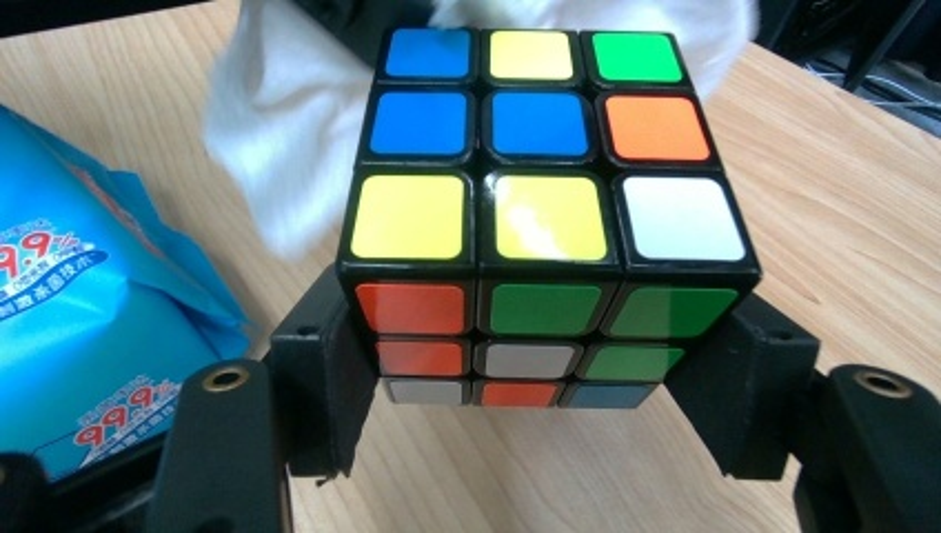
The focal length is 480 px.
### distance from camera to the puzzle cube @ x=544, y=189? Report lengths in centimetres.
~6.1 centimetres

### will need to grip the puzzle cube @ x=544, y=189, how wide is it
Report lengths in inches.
~1.9 inches

